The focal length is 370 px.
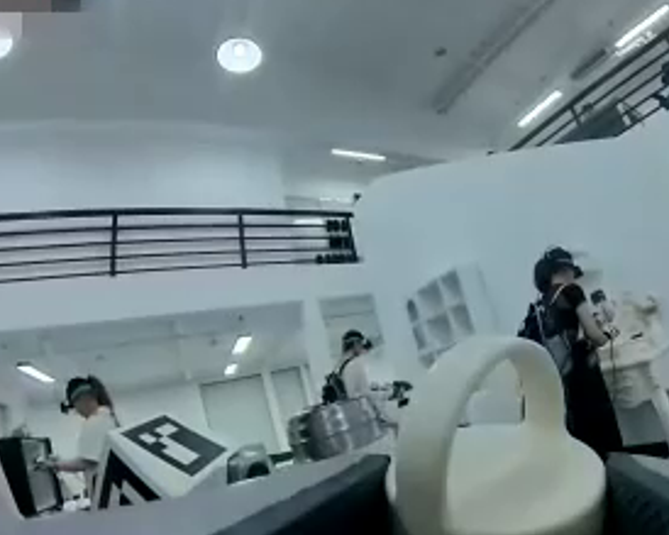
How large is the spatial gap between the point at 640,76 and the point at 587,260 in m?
2.937

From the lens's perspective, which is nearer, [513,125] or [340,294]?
[340,294]

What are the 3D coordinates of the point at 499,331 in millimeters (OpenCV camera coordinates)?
(1364, 556, 2901)

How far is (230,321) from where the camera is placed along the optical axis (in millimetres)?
4882

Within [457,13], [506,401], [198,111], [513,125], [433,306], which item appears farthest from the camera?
[513,125]

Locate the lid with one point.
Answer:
(487, 497)

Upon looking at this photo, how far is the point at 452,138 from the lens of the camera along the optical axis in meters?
7.533

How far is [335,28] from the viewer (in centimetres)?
497.0

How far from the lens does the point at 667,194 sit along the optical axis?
5.177 feet

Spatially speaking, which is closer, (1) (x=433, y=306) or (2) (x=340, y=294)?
(1) (x=433, y=306)

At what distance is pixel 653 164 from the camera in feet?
5.459

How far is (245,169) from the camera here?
18.712 ft

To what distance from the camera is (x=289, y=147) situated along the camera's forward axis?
6.636 meters

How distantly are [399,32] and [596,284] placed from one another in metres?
4.932

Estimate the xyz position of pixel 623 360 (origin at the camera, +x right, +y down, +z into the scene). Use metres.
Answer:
(1.565, 0.548, 1.579)

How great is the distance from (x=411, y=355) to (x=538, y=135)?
10.915 ft

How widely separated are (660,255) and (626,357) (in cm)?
70.9

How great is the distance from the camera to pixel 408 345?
4.128 metres
